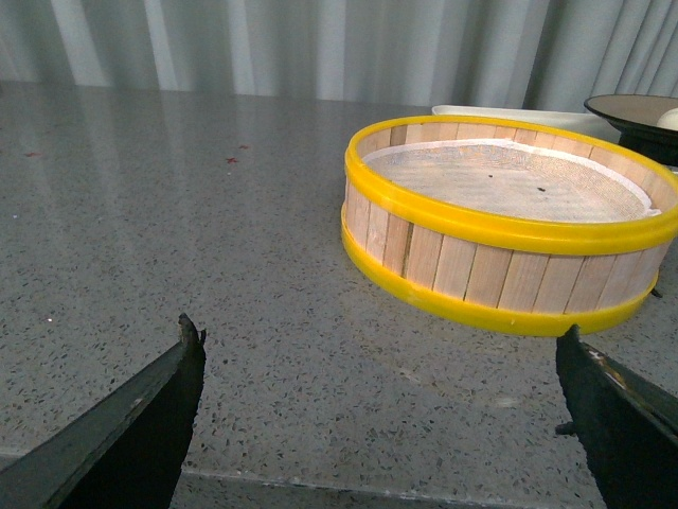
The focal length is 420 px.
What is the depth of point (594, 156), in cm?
34.2
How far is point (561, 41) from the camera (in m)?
0.682
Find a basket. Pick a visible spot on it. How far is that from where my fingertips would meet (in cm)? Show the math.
Where the fingertips would meet: at (375, 350), depth ≈ 10.2 cm
Basket: at (471, 262), depth ≈ 21.4 cm
Forward = object depth − fingertip depth = 21.4 − 10.2 = 11.2 cm
Right of the fingertips ≈ 5.9 cm
Down from the fingertips ≈ -2.1 cm
Total distance = √(forward² + right² + down²) = √(11.2² + 5.9² + (-2.1)²) = 12.8 cm
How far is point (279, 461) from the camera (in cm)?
16.1
